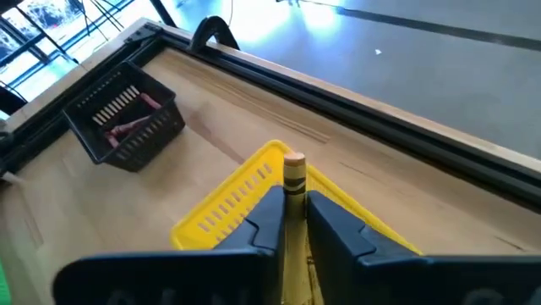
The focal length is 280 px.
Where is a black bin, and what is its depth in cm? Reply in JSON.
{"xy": [110, 105], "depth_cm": 40.1}
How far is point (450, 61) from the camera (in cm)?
139.4
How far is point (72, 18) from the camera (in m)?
2.498
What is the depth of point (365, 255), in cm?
5.9
